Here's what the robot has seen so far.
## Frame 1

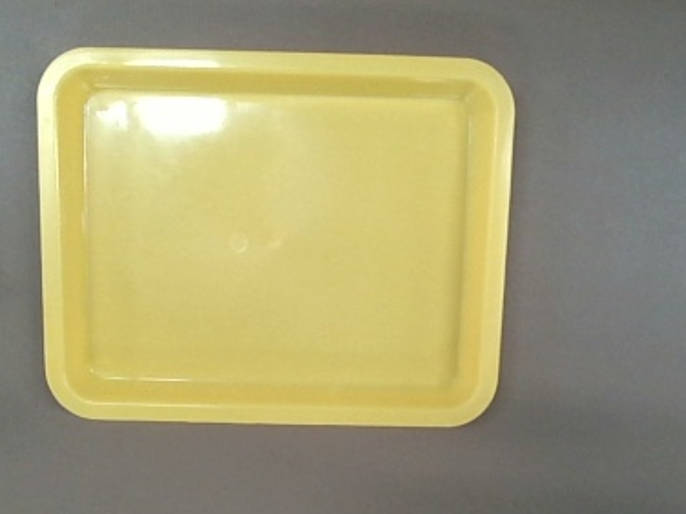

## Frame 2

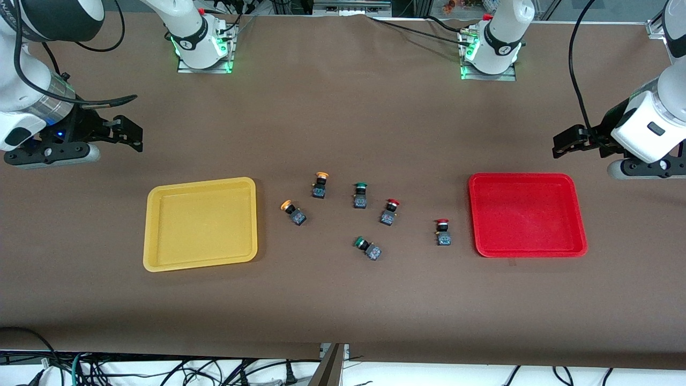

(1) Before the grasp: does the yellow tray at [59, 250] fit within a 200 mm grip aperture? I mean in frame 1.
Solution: No.
